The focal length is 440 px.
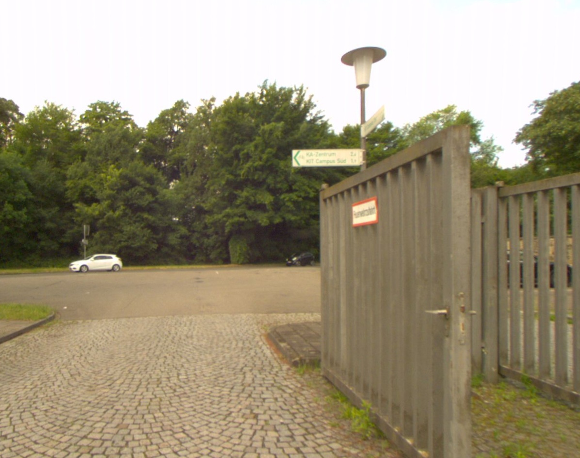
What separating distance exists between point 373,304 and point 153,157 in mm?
67340

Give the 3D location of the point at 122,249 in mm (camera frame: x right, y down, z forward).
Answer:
(-17011, 1993, 42279)

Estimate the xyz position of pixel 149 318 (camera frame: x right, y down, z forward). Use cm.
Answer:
(-367, 232, 1091)

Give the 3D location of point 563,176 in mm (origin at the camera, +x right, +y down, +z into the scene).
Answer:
(22730, -4420, 45343)

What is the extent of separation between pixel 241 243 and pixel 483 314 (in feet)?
133

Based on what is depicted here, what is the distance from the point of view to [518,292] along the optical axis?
5422mm

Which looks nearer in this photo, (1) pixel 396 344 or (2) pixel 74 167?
(1) pixel 396 344

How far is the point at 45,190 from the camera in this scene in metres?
42.2

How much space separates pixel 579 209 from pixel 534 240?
0.64 m

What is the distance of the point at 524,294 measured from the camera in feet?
17.5

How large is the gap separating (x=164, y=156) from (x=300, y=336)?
6112cm

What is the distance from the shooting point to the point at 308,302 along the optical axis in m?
14.3

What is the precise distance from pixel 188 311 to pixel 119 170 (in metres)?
34.6

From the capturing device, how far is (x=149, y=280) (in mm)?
22744

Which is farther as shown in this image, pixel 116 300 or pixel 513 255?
pixel 116 300

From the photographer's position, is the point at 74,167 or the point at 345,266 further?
the point at 74,167

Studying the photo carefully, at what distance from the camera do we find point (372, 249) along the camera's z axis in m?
3.80

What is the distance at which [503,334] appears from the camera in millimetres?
5540

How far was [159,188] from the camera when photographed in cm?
4603

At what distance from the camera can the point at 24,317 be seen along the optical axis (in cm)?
978

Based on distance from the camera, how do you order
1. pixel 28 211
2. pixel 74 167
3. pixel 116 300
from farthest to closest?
pixel 74 167 > pixel 28 211 > pixel 116 300

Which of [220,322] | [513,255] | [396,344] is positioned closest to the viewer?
[396,344]

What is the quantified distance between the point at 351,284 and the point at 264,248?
44955 millimetres
